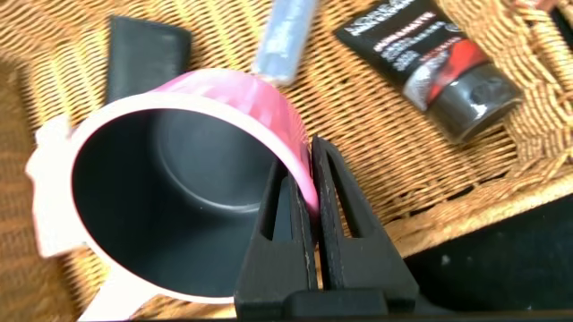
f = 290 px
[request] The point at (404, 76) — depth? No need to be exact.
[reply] 19 cm
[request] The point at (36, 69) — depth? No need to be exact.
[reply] 28 cm
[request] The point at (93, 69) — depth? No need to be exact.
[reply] 27 cm
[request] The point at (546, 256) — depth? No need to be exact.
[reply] 19 cm
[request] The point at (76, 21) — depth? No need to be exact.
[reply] 26 cm
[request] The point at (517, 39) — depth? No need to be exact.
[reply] 16 cm
